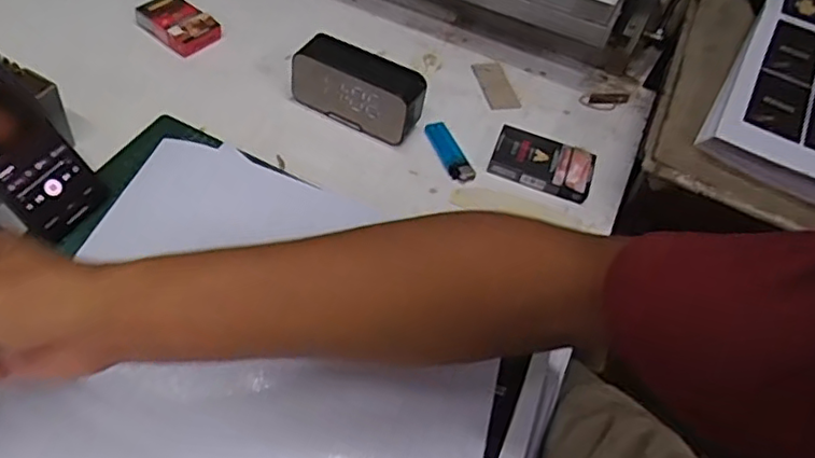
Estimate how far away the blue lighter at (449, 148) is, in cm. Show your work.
Endpoints: (430, 123), (467, 181)
True span: about 7.3 cm
Span in the image = sqrt((467 - 430)^2 + (181 - 123)^2) = 69 px
Focal length: about 650 px
Depth = focal length * true span / span in the image = 650 * 7.3 / 69 = 68.8 cm
